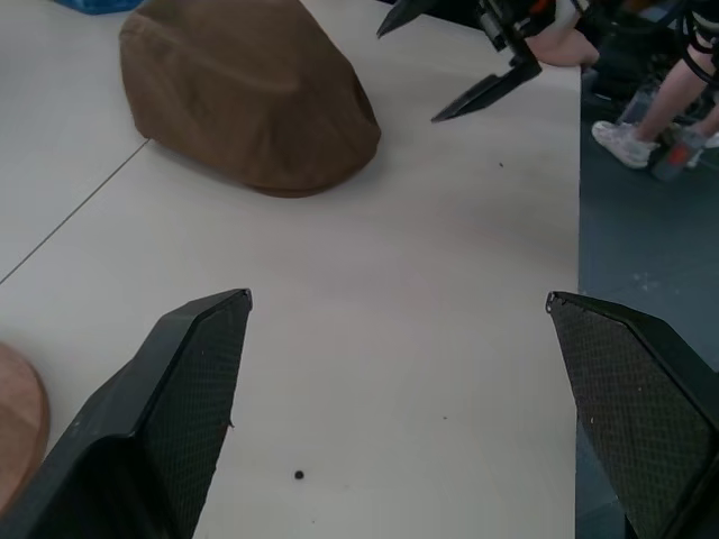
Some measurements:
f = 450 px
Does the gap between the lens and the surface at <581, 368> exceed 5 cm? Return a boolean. true
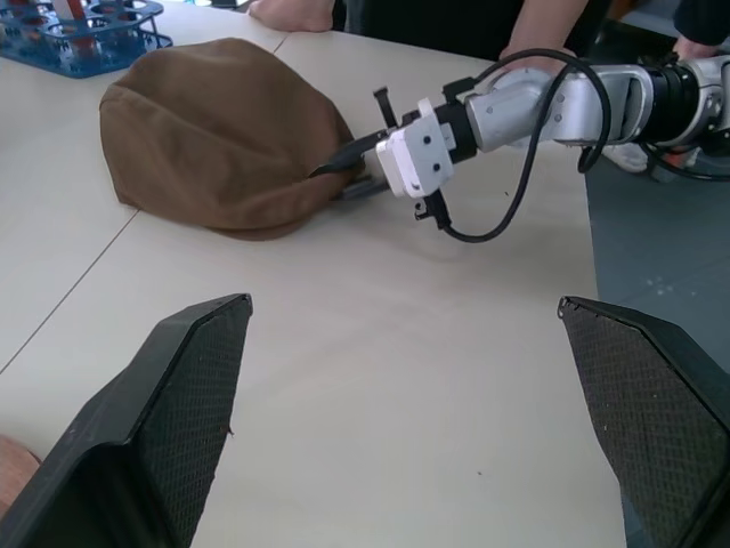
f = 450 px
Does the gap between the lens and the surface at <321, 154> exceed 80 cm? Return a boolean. false
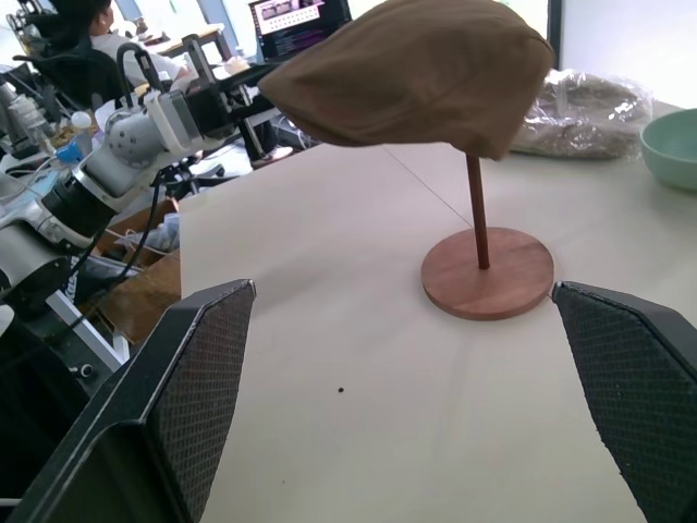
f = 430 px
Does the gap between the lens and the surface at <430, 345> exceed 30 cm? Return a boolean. true
